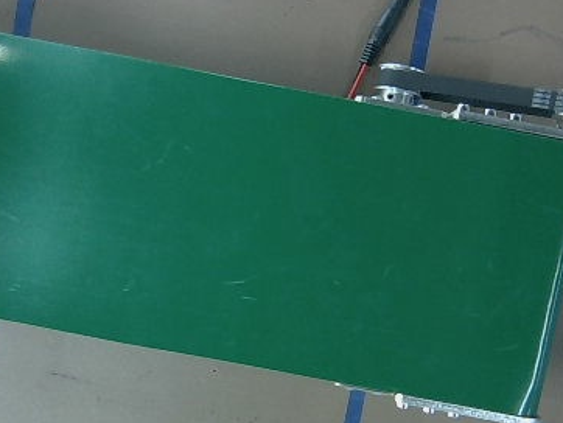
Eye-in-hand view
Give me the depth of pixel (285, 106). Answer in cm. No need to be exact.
It's roughly 38 centimeters from the lens.

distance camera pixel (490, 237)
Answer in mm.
382 millimeters, roughly.

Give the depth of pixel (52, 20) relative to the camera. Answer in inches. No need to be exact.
Close to 18 inches.

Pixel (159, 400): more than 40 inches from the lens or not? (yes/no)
no

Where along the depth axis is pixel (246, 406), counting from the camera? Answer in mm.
That's 453 millimeters.

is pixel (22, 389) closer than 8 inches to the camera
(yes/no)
no

